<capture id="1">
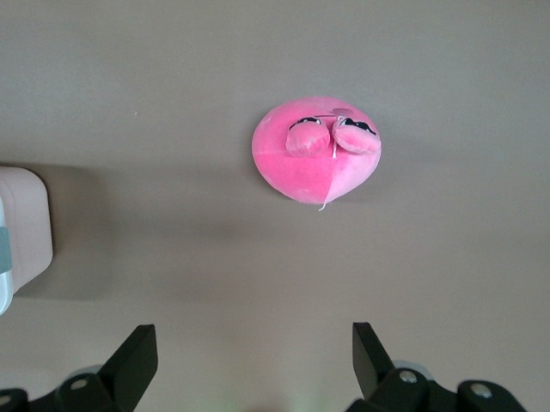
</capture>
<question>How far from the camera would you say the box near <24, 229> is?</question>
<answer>Roughly 512 mm.</answer>
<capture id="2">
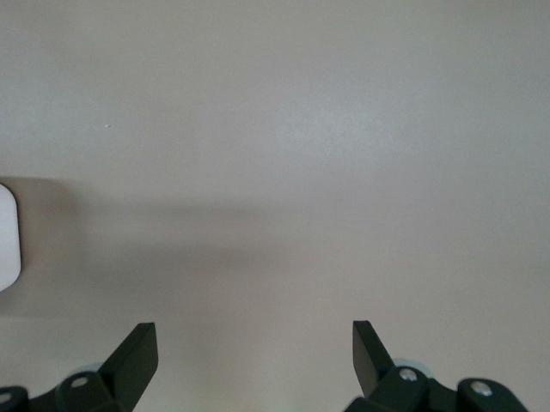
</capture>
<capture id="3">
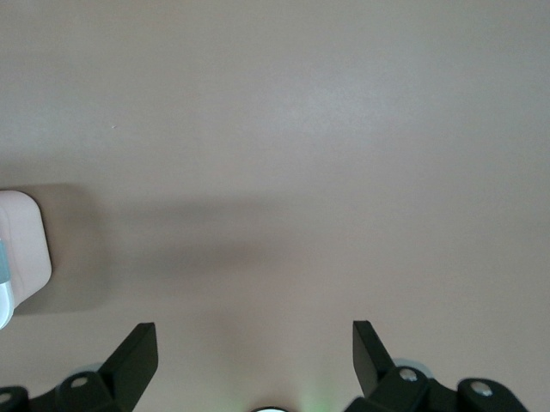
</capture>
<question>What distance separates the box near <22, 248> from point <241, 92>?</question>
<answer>Roughly 458 mm.</answer>
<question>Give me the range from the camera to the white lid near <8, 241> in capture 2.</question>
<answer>Roughly 555 mm.</answer>
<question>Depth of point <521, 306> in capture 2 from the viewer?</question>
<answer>Roughly 611 mm.</answer>
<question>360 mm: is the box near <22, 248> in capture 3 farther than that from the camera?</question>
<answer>Yes.</answer>
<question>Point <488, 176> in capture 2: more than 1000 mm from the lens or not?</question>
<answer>No.</answer>
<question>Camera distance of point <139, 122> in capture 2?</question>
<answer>Roughly 569 mm.</answer>
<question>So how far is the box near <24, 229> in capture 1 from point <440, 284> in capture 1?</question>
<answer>Roughly 712 mm.</answer>
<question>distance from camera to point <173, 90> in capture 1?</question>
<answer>Roughly 547 mm.</answer>
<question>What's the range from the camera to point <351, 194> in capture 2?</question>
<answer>Roughly 585 mm.</answer>
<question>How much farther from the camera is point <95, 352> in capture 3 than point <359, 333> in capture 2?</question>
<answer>546 mm.</answer>
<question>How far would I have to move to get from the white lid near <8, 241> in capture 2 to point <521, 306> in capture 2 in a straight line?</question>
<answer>Roughly 916 mm.</answer>
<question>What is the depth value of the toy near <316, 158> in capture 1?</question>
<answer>Roughly 414 mm.</answer>
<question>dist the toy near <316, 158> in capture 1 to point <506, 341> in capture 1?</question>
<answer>Roughly 554 mm.</answer>
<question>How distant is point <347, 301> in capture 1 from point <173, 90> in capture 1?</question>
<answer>Roughly 482 mm.</answer>
